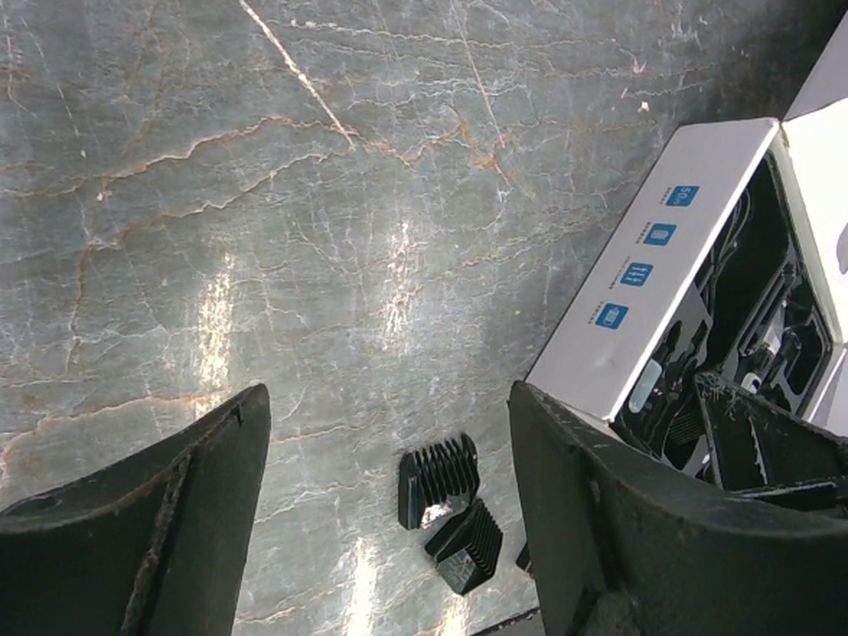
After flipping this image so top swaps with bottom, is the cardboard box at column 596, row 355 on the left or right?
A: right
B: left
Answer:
A: right
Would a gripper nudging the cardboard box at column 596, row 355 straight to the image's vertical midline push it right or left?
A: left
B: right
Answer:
A: left
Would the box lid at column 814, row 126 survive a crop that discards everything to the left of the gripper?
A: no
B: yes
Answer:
B: yes
